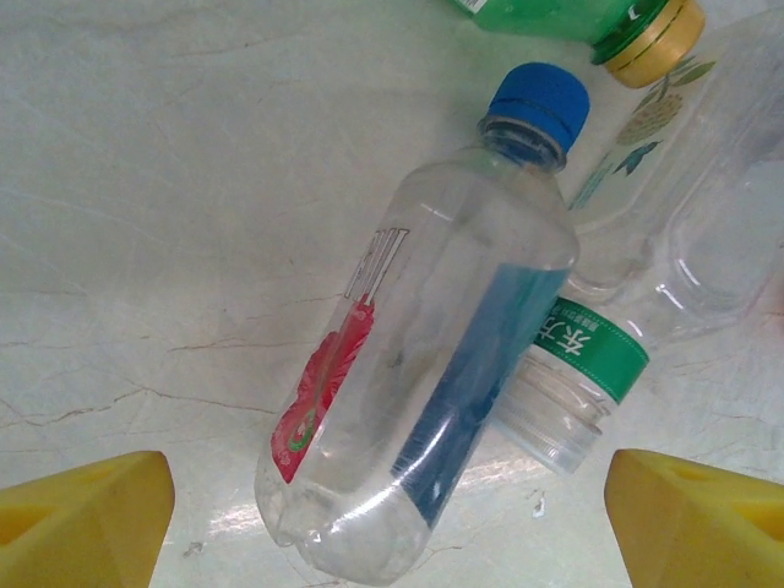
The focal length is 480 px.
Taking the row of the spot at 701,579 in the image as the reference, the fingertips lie above it.
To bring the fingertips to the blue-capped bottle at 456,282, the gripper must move 0.7 inches to the right, 0.8 inches up and 1.9 inches forward.
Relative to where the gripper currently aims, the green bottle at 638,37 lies 3.2 inches to the right and 3.1 inches up.
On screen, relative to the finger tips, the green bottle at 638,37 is higher.
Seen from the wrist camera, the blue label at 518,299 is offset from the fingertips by 1.4 inches to the right.
